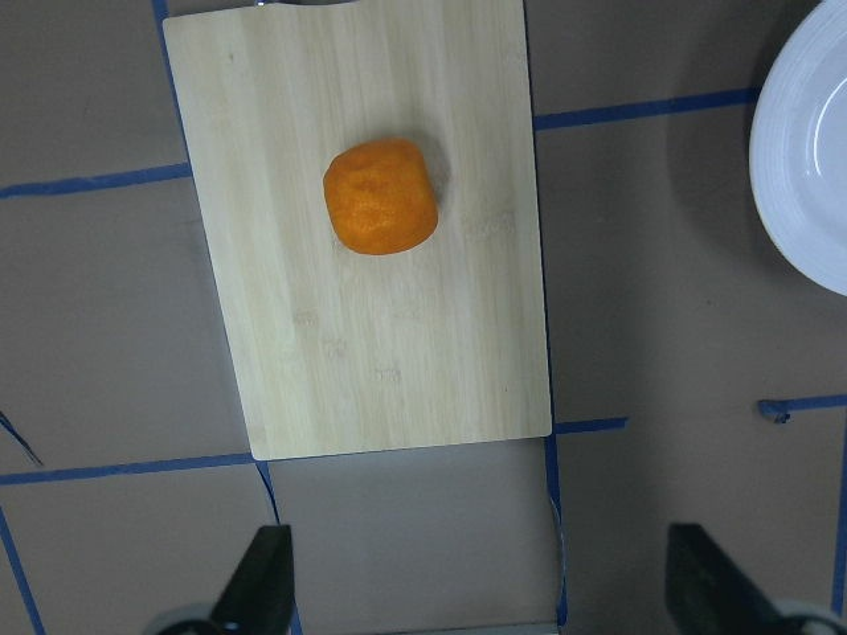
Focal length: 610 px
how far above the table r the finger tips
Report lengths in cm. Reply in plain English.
The drop is 31.5cm.
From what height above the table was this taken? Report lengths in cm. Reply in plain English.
The camera is at 45.4cm.
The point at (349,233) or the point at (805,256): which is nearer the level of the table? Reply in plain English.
The point at (805,256) is lower.
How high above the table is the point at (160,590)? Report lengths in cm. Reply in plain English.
It's 0.0cm up.
